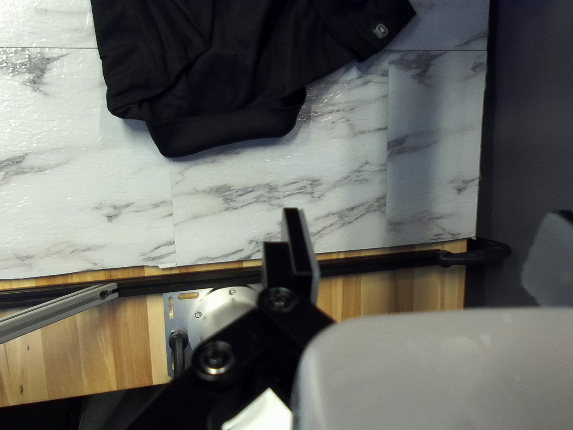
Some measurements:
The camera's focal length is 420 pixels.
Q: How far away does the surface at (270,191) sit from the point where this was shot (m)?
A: 0.570
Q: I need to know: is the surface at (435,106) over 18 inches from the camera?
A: Yes
